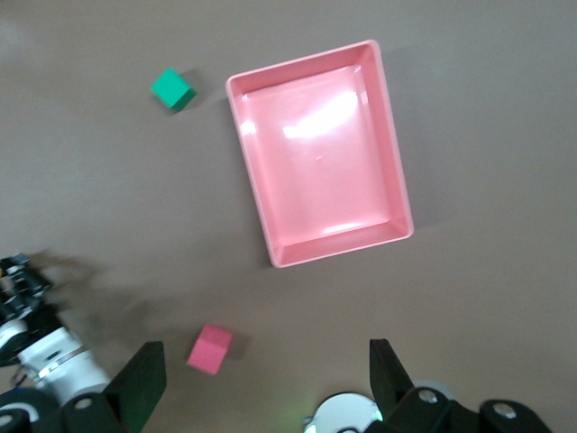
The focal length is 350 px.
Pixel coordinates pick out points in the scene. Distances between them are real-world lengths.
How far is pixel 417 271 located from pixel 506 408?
63.7cm

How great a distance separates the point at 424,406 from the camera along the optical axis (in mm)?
99

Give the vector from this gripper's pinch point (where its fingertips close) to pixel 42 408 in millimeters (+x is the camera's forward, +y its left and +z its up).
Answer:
(313, 330, -202)

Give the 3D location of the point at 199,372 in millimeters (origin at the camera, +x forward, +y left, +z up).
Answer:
(747, 196, -332)

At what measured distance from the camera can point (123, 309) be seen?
28.43 inches

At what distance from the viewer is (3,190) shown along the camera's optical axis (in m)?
0.678

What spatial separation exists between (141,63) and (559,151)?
793mm

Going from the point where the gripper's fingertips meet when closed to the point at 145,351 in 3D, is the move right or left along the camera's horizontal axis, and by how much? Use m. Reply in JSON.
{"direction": "left", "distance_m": 0.047}

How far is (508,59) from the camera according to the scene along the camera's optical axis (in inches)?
24.48

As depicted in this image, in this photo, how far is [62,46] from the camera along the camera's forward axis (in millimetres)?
628

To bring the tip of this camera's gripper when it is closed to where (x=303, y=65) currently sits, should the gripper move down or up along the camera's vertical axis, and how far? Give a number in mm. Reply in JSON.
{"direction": "up", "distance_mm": 309}

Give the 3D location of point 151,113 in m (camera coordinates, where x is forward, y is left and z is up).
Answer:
(0.648, 0.261, 0.195)

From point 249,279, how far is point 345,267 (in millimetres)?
195

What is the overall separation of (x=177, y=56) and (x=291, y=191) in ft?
1.058

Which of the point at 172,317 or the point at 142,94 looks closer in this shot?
the point at 142,94

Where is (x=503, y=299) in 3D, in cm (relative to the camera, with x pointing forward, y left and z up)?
(70.7, -43.5, -16.8)

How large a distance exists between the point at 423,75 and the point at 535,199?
12.83 inches

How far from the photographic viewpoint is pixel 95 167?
668 mm

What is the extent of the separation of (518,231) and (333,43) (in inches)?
19.95

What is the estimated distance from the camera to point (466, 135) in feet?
2.125

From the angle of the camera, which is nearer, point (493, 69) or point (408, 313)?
point (493, 69)

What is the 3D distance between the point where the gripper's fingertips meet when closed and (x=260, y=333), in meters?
0.595

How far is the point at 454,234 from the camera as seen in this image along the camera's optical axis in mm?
683

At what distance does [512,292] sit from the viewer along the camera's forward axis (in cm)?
70.4

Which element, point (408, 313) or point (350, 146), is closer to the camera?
point (350, 146)
